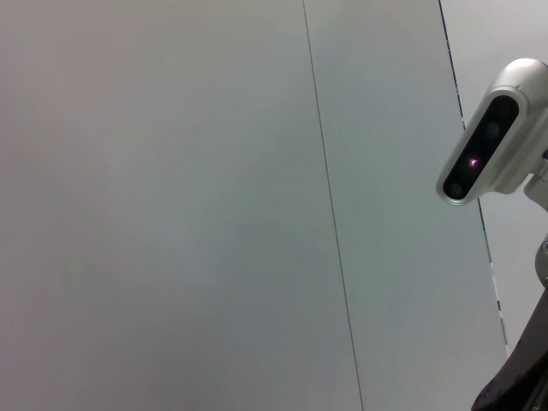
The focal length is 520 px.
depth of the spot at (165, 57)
Looks like 0.479 m.
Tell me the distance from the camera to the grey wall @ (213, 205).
That's 0.484 m.
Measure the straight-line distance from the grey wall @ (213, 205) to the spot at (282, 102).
approx 0.165 m
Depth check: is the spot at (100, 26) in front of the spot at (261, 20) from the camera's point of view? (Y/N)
Y
